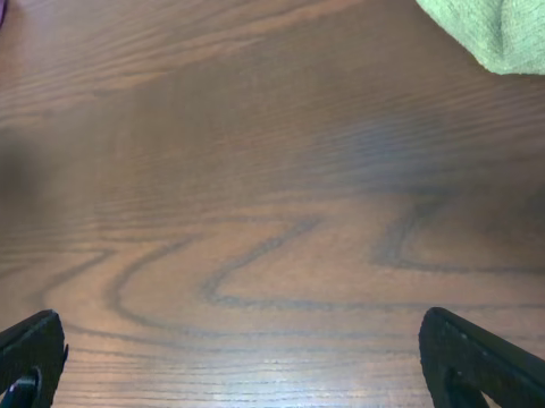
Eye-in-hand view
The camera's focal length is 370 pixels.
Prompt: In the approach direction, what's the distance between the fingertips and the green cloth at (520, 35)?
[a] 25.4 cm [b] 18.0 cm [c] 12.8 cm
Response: b

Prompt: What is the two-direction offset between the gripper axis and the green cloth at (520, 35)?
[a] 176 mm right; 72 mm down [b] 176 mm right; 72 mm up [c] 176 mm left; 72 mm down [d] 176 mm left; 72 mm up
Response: b

